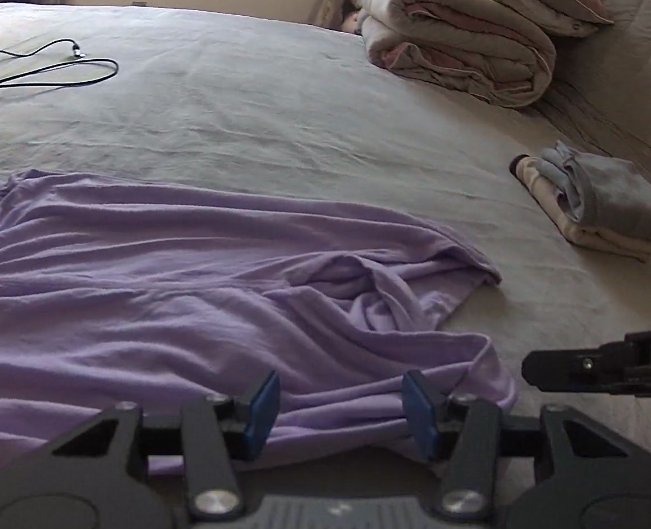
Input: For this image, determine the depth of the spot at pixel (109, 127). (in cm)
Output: 40.3 cm
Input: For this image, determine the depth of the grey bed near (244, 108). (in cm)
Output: 51.6 cm
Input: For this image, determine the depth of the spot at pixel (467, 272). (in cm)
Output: 33.6 cm
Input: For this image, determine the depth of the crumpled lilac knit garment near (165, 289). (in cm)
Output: 24.1 cm
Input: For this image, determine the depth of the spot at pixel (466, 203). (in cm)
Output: 45.7 cm
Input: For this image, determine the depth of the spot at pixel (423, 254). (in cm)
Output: 32.7 cm
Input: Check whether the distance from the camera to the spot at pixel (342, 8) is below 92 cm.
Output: No
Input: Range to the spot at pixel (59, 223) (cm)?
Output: 25.8 cm
